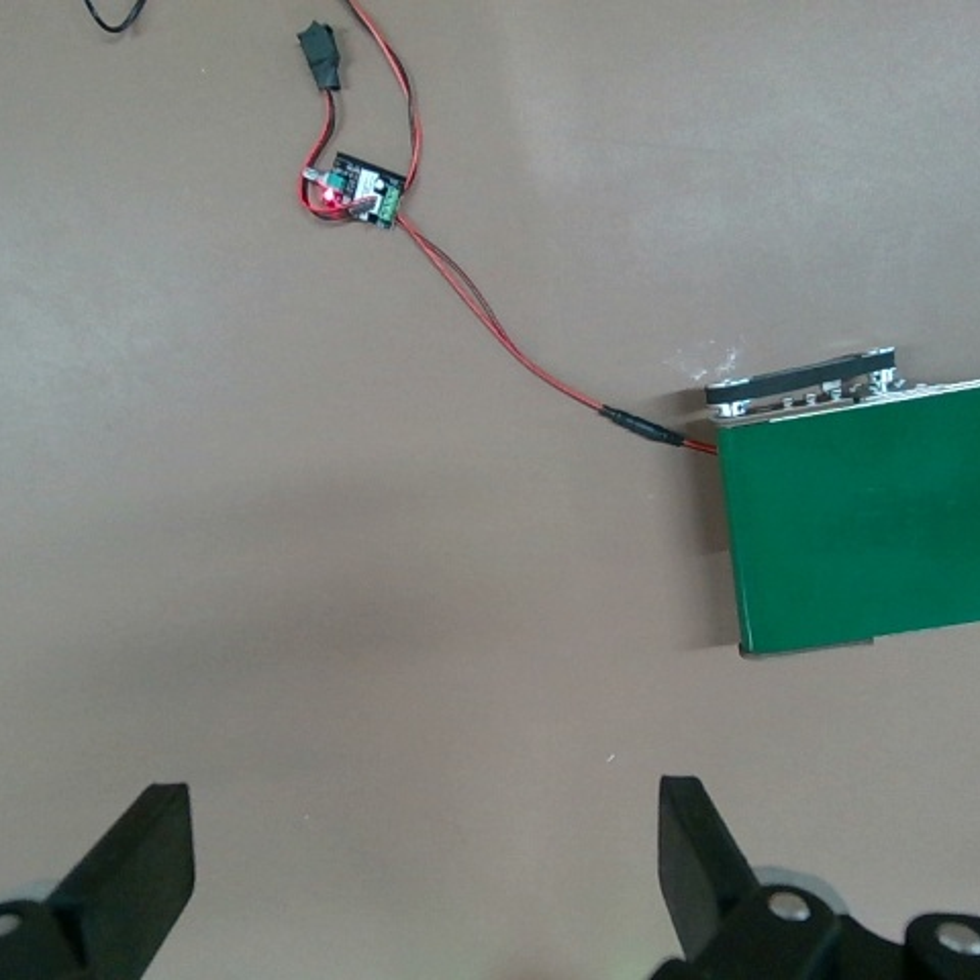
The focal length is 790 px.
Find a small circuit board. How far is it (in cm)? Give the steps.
Pixel: (354, 178)
Endpoints: (325, 176), (399, 205)
Apparent size = sqrt((399 - 325)^2 + (205 - 176)^2) = 79 px
Real size: about 5.3 cm
Depth = focal length * real size / apparent size = 790 * 5.3 / 79 = 53.0 cm
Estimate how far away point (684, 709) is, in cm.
59.2
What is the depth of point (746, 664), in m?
0.581
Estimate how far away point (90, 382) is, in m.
0.569
